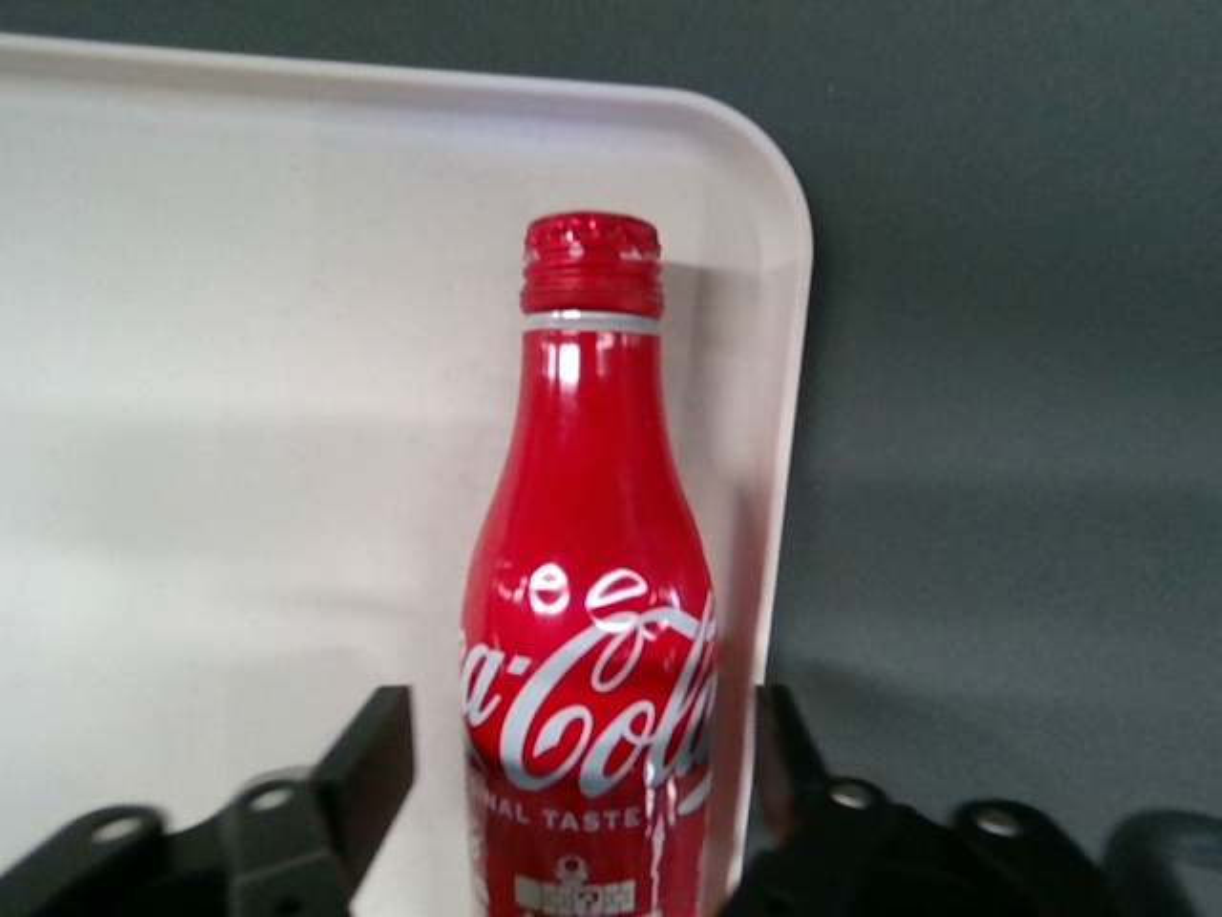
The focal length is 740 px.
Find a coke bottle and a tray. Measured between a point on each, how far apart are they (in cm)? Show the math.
Coke bottle: pixel (594, 575), depth ≈ 12.6 cm
Tray: pixel (231, 383), depth ≈ 18.1 cm
Gap across the image ≈ 9.9 cm
Depth gap = 18.1 - 12.6 = 5.5 cm
Straight-line distance = sqrt(gap across the image^2 + depth gap^2) = sqrt(9.9^2 + 5.5^2) = 11.3 cm
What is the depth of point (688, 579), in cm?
13.4
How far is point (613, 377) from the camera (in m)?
0.13
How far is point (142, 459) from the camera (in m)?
0.18
